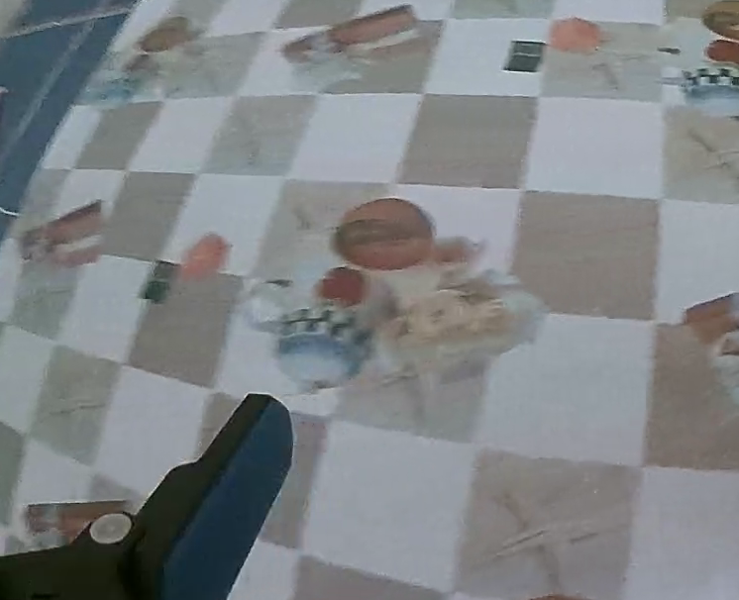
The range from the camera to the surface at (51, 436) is 32 centimeters.
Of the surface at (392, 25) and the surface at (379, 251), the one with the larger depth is the surface at (392, 25).
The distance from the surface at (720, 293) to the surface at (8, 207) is 49 centimeters.
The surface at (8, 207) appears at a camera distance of 43 centimeters.
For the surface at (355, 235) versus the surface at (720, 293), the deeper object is the surface at (355, 235).
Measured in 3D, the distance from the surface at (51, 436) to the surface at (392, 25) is 33 centimeters.
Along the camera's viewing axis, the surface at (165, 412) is 30 centimeters out.
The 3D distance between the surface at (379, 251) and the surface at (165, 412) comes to 14 centimeters.
